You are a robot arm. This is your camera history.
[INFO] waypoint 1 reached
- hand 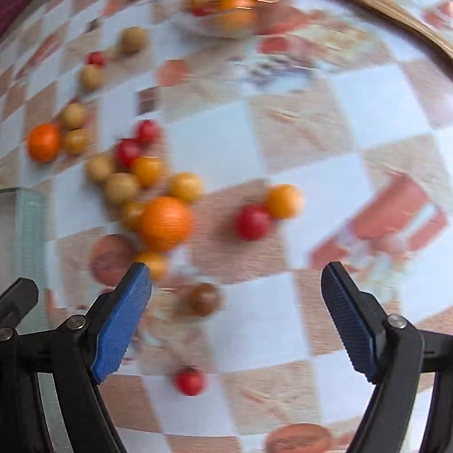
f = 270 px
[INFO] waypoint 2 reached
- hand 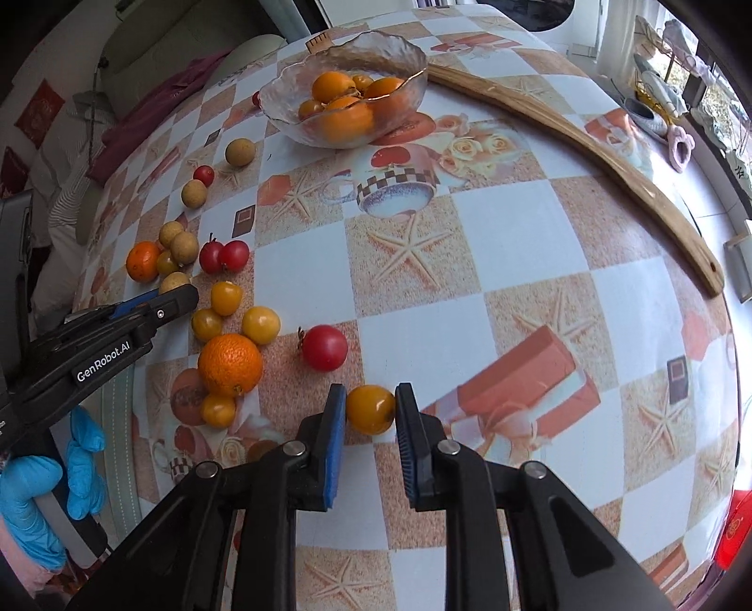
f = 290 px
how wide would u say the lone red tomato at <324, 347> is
The estimated width of the lone red tomato at <324, 347> is 0.025 metres.
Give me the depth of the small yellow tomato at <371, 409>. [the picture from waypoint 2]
The small yellow tomato at <371, 409> lies at roughly 0.108 metres from the camera.
